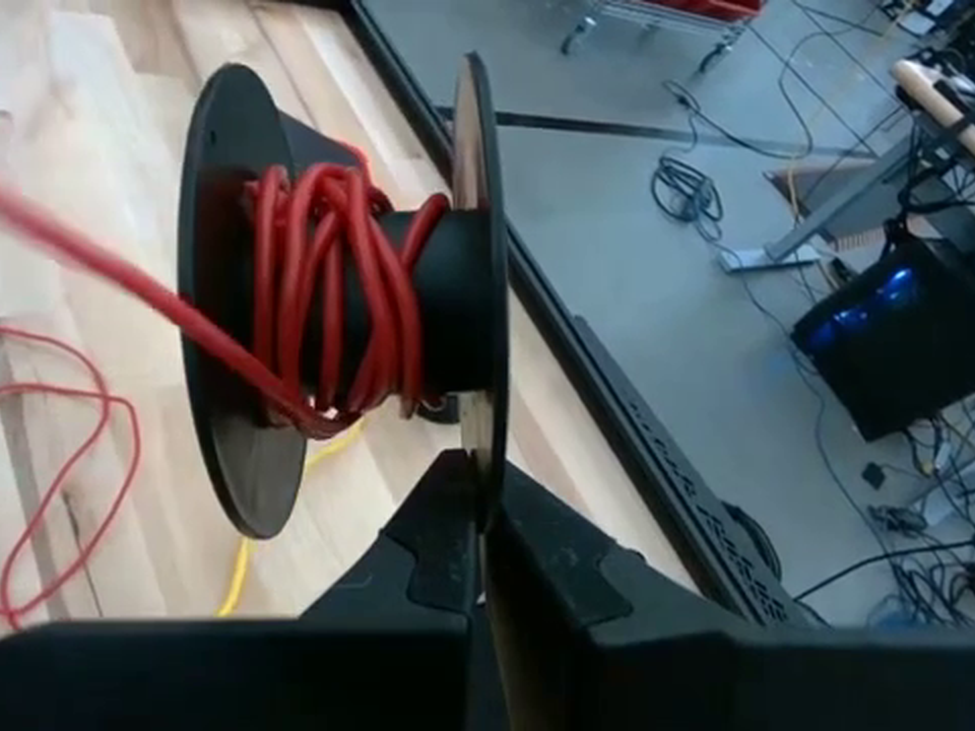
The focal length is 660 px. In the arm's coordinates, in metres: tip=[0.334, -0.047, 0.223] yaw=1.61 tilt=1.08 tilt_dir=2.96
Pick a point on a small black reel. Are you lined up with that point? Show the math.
Small black reel: pixel (460, 301)
Spot straight below the gripper: (239, 729)
Gap right in the picture ≈ -0.013 m (as if seen from straight overhead; perspective puts the point's pixel right of the landing spot)
Gap up in the picture ≈ 0.016 m
Picture right, in the arm's axes = (cos(yaw), sin(yaw)) = (cos(1.61), sin(1.61)) = (-0.039, 0.999)
Picture up, in the arm's axes = (-sin(yaw), cos(yaw)) = (-0.999, -0.039)
Move = gap right * picture right + gap up * picture up = -0.013 * (-0.039, 0.999) + 0.016 * (-0.999, -0.039) = (-0.015, -0.014) m
Target = tip + move = (0.334, -0.047) + (-0.015, -0.014) = (0.319, -0.061) m
Distance to move = sqrt((-0.015)^2 + (-0.014)^2) = 0.021 m
Lined up (within 0.02 m)? 0.021 >= 0.02, so no
